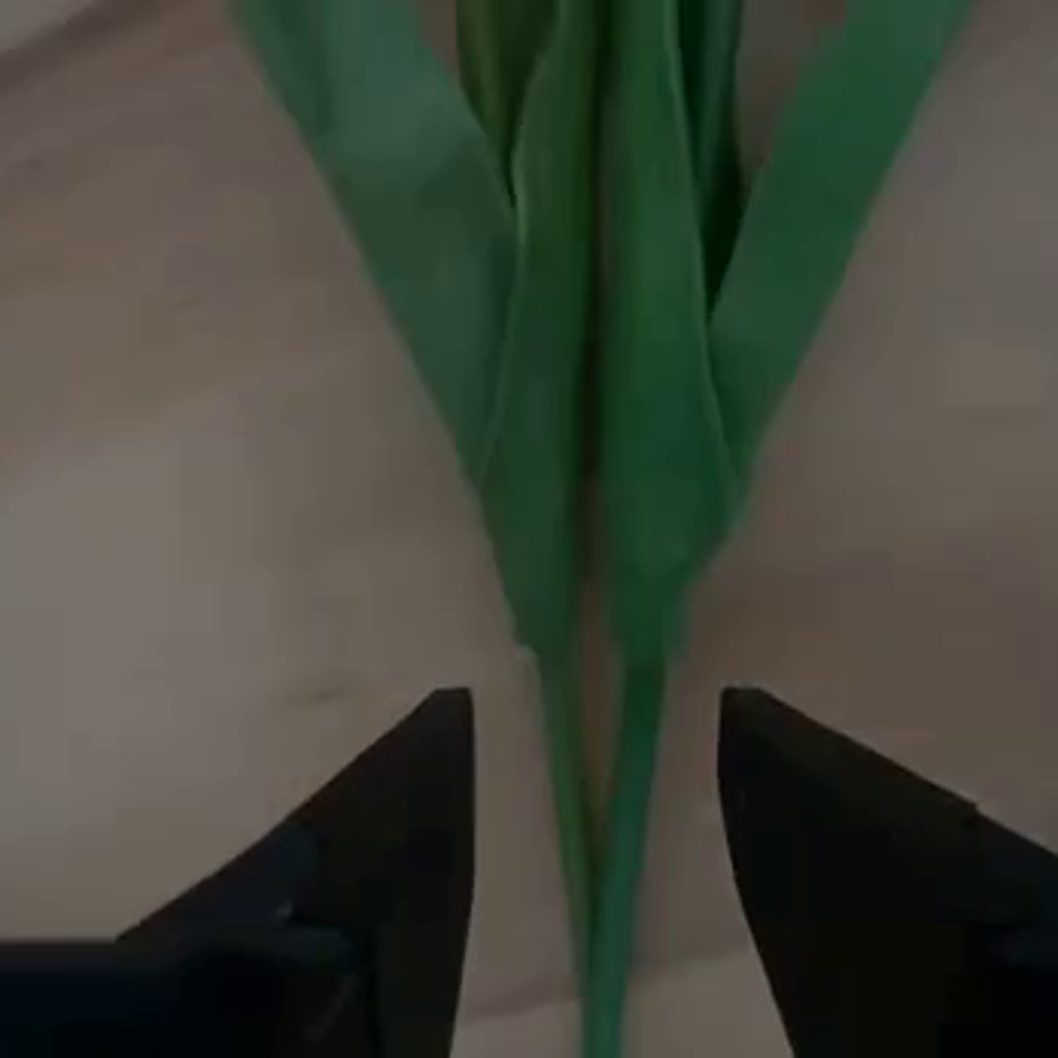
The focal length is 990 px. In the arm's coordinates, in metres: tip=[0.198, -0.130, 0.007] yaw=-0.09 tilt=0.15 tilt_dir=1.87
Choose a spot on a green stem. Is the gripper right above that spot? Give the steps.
Green stem: pixel (643, 679)
Where the gripper would land: (598, 670)
Offset right in the image ~ 0.005 m
Offset up in the image ~ -0.001 m
Image right, in the arm's axes = (cos(yaw), sin(yaw)) = (cos(-0.09), sin(-0.09)) = (0.996, -0.090)
Image up, in the arm's axes = (-sin(yaw), cos(yaw)) = (0.090, 0.996)
Move = offset right * image right + offset up * image up = 0.005 * (0.996, -0.090) + (-0.001) * (0.090, 0.996) = (0.005, -0.001) m
New position = tip + move = (0.198, -0.130) + (0.005, -0.001) = (0.203, -0.131) m
Length of the move = sqrt(0.005**2 + (-0.001)**2) = 0.005 m
Lined up (within 0.02 m)? 0.005 < 0.02, so yes
